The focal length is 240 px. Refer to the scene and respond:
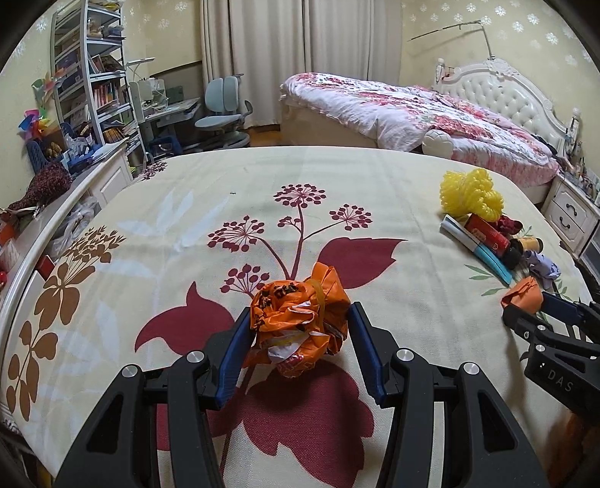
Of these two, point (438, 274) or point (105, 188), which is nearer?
point (438, 274)

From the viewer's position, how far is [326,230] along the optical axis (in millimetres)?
211

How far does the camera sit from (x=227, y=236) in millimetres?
209

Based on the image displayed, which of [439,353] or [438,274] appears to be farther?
[438,274]

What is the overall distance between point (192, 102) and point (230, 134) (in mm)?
595

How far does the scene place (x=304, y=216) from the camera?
22.9cm

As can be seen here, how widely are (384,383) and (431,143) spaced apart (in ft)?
2.123

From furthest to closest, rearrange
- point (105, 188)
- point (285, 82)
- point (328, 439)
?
point (285, 82), point (105, 188), point (328, 439)

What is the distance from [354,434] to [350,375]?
3.6 centimetres

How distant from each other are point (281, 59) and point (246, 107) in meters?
0.740

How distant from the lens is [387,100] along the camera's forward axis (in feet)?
2.748

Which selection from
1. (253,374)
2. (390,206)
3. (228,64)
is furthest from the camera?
(228,64)

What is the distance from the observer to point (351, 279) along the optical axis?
169 millimetres

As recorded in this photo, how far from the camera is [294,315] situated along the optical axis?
0.323ft

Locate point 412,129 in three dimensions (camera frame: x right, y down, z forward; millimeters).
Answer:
(328, -338, 571)

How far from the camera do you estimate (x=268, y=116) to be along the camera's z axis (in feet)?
8.277

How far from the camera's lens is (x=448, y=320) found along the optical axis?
0.136 m

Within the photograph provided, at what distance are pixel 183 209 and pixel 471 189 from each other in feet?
1.007

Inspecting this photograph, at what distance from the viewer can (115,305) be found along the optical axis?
0.149 m

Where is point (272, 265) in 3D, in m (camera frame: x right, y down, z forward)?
(-0.022, 0.017, 0.182)

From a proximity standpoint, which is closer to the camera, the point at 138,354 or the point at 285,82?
the point at 138,354

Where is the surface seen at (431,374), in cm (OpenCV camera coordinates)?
(4.3, 4.2, 5.9)

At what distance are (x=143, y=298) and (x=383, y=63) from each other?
138.28 inches
